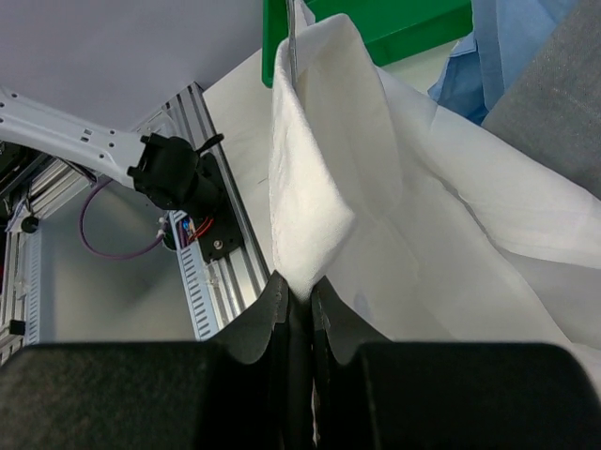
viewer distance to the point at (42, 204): 0.841 m
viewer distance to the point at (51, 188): 0.854 m
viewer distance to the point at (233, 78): 0.708 m
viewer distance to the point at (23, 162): 0.885 m
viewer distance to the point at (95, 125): 0.452 m
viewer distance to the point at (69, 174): 0.839 m
